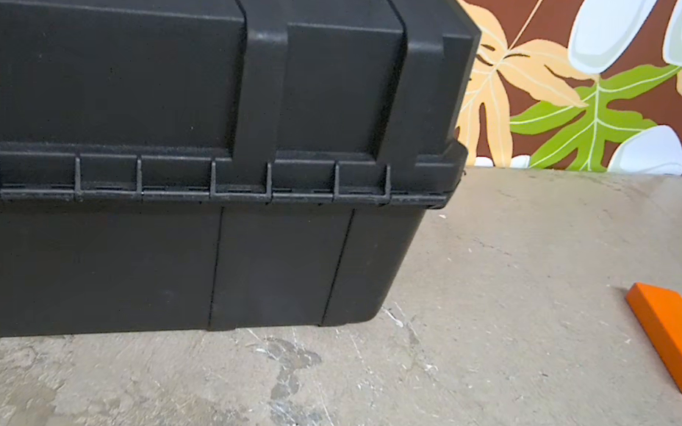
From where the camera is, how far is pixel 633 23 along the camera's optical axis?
607 millimetres

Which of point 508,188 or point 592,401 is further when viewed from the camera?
point 508,188

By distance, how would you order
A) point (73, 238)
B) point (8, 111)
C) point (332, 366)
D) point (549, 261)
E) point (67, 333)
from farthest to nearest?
point (549, 261)
point (332, 366)
point (67, 333)
point (73, 238)
point (8, 111)

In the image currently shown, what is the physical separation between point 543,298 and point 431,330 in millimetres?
105

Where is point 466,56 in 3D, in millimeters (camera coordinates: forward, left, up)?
(240, -51, 64)

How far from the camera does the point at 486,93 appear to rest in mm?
591

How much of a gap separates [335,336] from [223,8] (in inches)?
7.45

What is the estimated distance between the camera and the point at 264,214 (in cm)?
23.5

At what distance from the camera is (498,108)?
607 millimetres

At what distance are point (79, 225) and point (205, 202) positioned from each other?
60 mm

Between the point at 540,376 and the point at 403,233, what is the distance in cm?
12.7

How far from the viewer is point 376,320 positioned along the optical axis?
1.075ft

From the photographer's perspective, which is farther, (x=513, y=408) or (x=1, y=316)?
(x=513, y=408)

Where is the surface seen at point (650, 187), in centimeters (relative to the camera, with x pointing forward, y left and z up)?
(62.5, -31.6, 2.2)

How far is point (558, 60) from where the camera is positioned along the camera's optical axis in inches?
23.65

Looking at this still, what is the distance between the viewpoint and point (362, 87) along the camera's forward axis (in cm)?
22.7

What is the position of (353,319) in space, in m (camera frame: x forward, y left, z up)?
(0.307, -0.005, -0.061)

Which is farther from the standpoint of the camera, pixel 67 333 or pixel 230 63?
pixel 67 333

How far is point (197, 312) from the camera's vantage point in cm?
26.2

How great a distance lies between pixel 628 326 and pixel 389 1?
28.7 centimetres

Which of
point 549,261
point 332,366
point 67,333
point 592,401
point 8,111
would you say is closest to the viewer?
point 8,111

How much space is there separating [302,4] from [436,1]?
6.2 centimetres

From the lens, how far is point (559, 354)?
1.142 feet
